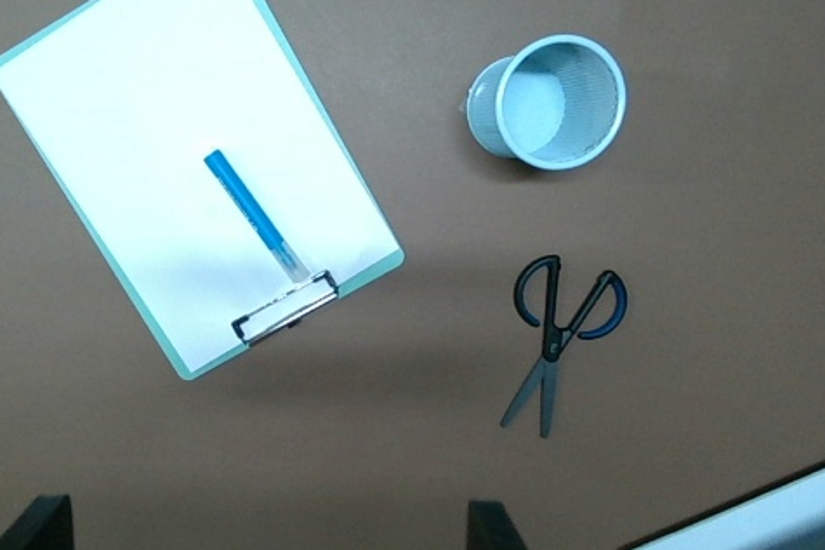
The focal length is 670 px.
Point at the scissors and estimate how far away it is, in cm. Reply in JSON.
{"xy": [542, 375], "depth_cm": 59.0}
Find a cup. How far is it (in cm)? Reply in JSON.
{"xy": [546, 106], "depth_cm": 54.4}
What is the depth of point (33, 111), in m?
0.55
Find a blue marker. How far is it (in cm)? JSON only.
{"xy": [249, 205], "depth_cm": 55.1}
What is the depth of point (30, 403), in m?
0.59
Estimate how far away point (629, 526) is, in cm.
61.8
